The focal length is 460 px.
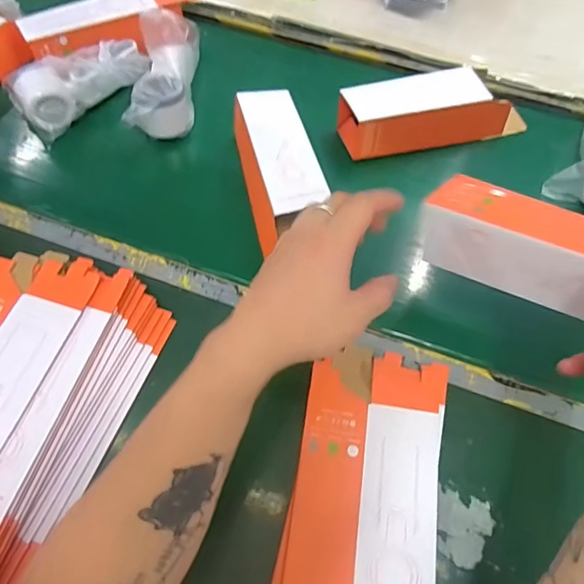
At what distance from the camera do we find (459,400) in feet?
1.383

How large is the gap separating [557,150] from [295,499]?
0.525 meters

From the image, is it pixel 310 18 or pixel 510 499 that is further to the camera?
pixel 310 18

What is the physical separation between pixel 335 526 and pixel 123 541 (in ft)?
0.546

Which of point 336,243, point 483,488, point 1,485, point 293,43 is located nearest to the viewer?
point 336,243

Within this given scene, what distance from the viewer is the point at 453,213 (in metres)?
0.365

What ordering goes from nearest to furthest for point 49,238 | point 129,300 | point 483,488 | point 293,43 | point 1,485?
point 1,485
point 483,488
point 129,300
point 49,238
point 293,43

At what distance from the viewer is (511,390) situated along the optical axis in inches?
16.90

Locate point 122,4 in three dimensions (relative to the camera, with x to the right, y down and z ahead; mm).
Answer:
(-232, -395, 636)

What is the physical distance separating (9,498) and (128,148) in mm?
430

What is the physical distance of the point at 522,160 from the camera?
583mm

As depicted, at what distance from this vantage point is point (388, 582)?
13.89 inches

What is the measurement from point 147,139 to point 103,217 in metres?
0.128

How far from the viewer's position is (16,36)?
59.1 cm

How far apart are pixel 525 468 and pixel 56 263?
46.9cm

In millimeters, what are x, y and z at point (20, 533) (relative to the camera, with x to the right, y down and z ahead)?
(-208, 185, 360)

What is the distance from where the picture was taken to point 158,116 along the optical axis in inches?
21.44

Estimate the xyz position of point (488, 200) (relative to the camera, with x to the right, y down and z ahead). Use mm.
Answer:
(158, -74, 368)

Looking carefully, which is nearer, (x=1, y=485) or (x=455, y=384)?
(x=1, y=485)

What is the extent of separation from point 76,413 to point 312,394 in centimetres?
20.1

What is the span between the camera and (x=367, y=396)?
41.2 centimetres

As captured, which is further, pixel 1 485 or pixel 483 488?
pixel 483 488

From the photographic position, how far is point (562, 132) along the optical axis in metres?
0.597
